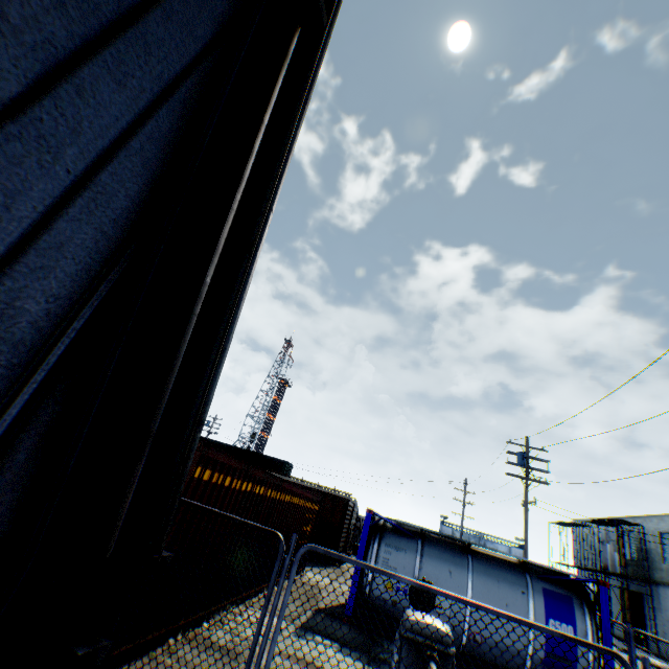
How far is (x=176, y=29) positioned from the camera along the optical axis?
2078 millimetres

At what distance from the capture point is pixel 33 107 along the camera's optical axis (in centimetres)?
146

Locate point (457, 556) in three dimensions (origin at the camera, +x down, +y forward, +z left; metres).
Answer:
(6.86, 10.34, -3.80)

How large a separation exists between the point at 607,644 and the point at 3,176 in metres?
14.3

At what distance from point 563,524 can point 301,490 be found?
4462cm

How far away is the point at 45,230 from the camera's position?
1583 mm

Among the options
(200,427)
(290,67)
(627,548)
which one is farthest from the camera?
(627,548)

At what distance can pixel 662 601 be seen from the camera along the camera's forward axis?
88.6ft

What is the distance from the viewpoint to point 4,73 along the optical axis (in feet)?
4.42

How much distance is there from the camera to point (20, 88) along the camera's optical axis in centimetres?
140

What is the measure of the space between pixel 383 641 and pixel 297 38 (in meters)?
12.6

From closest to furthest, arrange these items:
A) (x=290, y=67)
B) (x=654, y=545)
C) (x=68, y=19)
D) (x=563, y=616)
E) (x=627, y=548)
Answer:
(x=68, y=19) → (x=290, y=67) → (x=563, y=616) → (x=654, y=545) → (x=627, y=548)

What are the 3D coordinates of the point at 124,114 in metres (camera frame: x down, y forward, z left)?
(-1.22, 1.86, 1.16)

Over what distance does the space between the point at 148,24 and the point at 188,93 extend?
39cm

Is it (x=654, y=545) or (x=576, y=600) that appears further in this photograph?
(x=654, y=545)

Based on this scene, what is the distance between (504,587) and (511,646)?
1.29 m

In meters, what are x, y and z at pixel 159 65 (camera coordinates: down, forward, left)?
(-1.62, 2.01, 1.05)

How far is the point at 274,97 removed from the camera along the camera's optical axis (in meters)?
3.06

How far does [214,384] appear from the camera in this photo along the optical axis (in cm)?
248

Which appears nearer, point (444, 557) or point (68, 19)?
point (68, 19)

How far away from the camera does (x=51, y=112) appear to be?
1.53m

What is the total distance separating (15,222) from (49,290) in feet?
1.07

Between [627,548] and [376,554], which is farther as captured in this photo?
[627,548]
